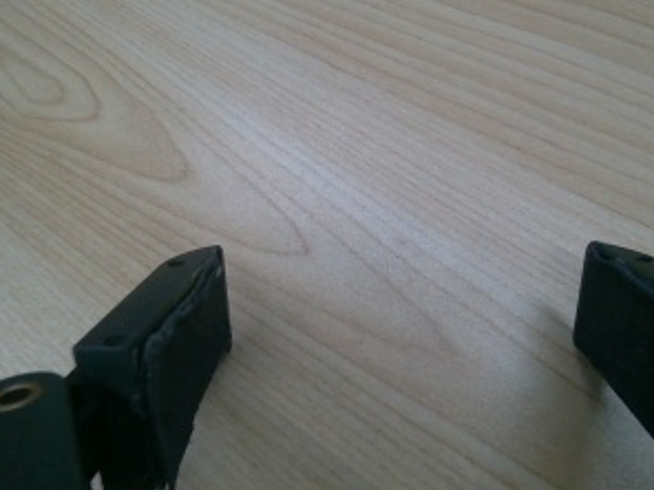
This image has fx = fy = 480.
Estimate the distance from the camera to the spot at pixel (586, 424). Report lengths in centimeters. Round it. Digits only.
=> 9
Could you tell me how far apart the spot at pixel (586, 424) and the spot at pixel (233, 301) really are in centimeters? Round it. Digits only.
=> 8
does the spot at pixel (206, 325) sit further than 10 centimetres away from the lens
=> No.
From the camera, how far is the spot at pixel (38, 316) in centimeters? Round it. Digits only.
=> 11
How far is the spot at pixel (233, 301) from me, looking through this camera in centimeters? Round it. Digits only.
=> 11
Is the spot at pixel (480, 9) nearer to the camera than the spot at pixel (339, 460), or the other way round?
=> spot at pixel (339, 460)
